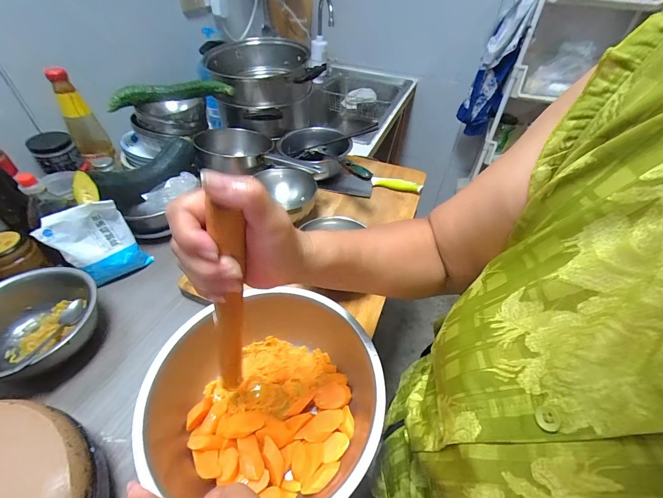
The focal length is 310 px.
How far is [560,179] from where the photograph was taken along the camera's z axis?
0.202 m

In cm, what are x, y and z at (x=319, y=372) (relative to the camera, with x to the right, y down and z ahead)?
(-1.7, 18.6, 46.7)

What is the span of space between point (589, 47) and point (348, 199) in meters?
0.902

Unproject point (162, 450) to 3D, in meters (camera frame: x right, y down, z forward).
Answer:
(-0.210, 0.249, 0.385)

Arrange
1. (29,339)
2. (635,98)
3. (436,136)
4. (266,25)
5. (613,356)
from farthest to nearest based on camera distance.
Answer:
1. (436,136)
2. (266,25)
3. (29,339)
4. (635,98)
5. (613,356)

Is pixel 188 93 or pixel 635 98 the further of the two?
pixel 188 93

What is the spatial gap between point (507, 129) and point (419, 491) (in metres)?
1.394

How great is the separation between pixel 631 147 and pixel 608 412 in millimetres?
140

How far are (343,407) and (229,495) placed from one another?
0.610 feet

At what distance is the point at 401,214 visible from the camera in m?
0.705

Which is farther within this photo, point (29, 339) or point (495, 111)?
point (495, 111)

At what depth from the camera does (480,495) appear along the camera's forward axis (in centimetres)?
17.3

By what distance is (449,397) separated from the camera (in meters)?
0.223

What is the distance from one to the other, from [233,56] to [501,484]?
1030 mm

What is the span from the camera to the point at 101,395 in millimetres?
443

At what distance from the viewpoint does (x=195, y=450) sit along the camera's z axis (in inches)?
14.49

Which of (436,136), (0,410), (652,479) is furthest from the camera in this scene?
(436,136)

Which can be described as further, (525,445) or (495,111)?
(495,111)

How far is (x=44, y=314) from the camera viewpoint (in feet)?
1.709

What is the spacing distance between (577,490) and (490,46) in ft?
4.130

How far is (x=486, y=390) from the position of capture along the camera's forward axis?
20.0 centimetres

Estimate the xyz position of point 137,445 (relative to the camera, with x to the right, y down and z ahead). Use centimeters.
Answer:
(-19.4, 19.6, 31.0)

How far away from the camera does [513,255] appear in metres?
0.220
